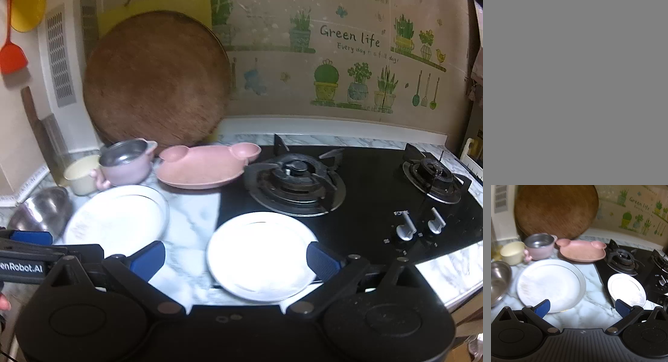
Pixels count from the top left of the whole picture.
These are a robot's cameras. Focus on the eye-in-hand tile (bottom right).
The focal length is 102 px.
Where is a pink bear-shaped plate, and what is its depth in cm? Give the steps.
Location: (582, 250)
Opposite edges: (559, 249), (605, 252)
Apparent span = sqrt((605 - 559)^2 + (252 - 249)^2) = 46 px
Real span: about 20.2 cm
Depth = focal length * real span / apparent span = 102 * 20.2 / 46 = 44.8 cm
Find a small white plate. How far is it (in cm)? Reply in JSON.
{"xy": [627, 290], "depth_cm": 34.1}
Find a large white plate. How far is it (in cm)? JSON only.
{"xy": [550, 286], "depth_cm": 30.3}
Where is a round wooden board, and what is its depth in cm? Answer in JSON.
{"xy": [555, 209], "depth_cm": 36.0}
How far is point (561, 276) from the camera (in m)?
0.330
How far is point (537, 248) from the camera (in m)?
0.327
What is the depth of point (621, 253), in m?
0.457
